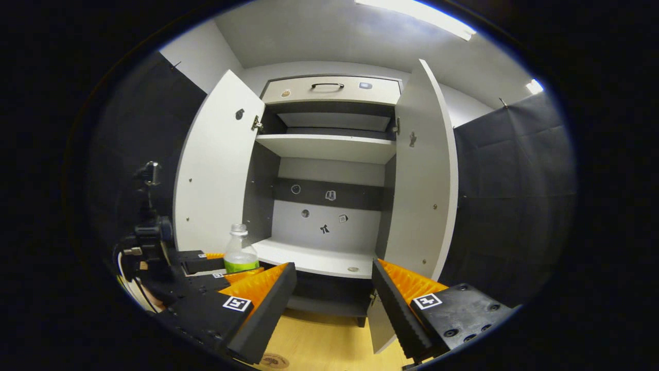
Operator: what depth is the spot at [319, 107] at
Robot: ~52.8 centimetres
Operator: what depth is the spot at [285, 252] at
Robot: ~53.6 centimetres
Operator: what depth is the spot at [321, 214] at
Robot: ~66.9 centimetres
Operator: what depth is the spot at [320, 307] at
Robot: ~45.9 centimetres
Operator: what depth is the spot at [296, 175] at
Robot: ~69.5 centimetres
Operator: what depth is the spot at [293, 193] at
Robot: ~68.9 centimetres
